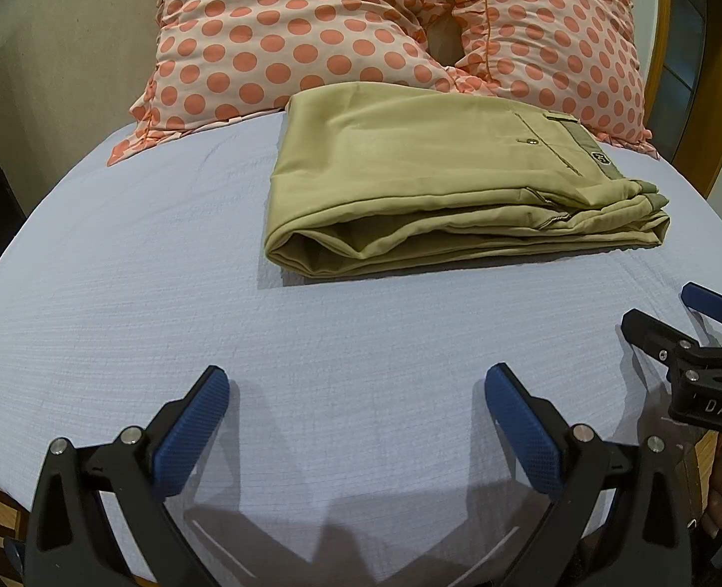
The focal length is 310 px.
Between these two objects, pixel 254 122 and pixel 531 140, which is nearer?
pixel 531 140

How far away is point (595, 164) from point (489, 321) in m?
0.240

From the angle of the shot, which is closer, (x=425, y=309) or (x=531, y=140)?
(x=425, y=309)

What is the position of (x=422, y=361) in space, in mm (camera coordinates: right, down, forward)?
(26, 28, 124)

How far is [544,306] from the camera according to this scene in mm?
140

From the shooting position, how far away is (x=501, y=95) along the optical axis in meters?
0.337

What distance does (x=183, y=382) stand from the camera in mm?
115

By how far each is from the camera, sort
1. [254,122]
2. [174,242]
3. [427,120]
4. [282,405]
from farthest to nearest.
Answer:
[254,122]
[427,120]
[174,242]
[282,405]

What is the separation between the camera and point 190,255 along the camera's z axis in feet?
0.536

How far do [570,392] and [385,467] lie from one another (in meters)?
0.089

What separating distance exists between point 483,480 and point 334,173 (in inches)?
6.91

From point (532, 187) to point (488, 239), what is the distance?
4.0cm

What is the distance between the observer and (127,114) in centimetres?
39.6

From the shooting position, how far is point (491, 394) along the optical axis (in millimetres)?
105

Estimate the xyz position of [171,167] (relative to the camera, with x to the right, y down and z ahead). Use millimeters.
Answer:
(-185, -122, 241)

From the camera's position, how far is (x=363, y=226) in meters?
0.141

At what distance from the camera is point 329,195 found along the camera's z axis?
0.140m

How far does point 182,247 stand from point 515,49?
0.482 metres

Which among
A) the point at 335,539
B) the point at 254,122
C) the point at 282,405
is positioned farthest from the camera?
the point at 254,122

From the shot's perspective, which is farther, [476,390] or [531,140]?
[531,140]

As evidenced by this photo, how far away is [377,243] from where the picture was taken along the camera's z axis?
141 mm

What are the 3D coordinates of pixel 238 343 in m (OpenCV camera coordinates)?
(-0.055, 0.022, 0.129)

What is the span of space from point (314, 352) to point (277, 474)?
0.175ft
